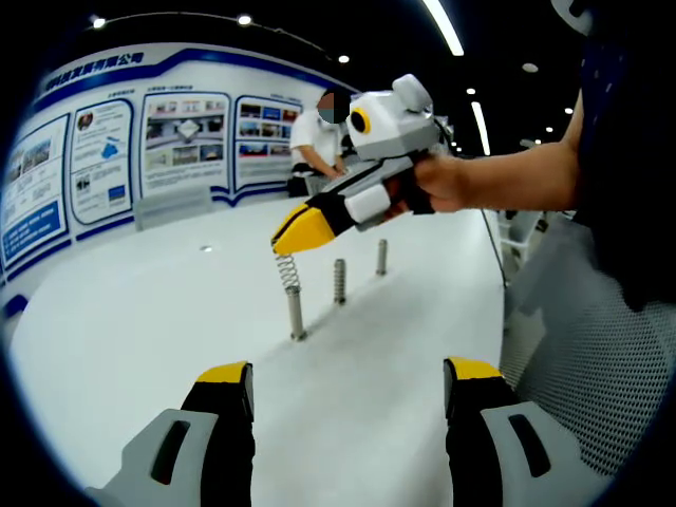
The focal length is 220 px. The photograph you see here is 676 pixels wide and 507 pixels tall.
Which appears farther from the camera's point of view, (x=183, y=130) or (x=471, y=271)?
(x=183, y=130)

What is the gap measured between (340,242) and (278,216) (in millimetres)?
411

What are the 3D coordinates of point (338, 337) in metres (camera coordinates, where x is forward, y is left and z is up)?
(0.227, 0.005, -0.082)

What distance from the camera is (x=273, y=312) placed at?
26.4 centimetres

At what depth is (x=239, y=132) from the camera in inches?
77.77

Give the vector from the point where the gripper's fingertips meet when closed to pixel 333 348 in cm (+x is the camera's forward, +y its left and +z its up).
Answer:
(9.6, 1.4, -3.0)

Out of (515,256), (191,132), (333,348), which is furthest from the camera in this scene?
(191,132)

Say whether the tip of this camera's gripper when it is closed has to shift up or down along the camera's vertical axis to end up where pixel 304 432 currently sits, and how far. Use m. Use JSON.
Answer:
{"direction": "down", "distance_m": 0.065}

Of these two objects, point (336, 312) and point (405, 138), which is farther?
point (336, 312)

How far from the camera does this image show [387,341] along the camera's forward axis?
8.68 inches

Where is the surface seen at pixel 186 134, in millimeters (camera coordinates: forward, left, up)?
(1509, 1518, 1210)

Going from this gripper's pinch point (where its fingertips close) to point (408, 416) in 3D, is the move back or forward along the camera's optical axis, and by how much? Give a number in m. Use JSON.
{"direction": "forward", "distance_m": 0.021}

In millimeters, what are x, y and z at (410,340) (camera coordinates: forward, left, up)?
(221, -71, -86)

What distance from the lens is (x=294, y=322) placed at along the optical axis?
0.692ft

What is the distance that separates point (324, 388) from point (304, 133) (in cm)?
152.9

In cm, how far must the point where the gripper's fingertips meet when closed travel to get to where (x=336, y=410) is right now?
6.5

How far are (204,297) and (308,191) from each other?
1.481 meters

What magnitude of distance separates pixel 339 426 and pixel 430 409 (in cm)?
7.3

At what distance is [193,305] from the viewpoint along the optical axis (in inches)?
10.13

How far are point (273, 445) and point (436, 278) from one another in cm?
34.0

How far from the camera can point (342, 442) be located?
0.387 feet

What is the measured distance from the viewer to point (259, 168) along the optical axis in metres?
2.364

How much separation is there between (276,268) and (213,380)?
0.317 metres

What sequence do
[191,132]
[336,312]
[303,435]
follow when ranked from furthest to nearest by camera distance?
1. [191,132]
2. [336,312]
3. [303,435]

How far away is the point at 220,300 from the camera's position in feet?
0.908

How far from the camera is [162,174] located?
146.3 centimetres

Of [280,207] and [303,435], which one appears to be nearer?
[303,435]
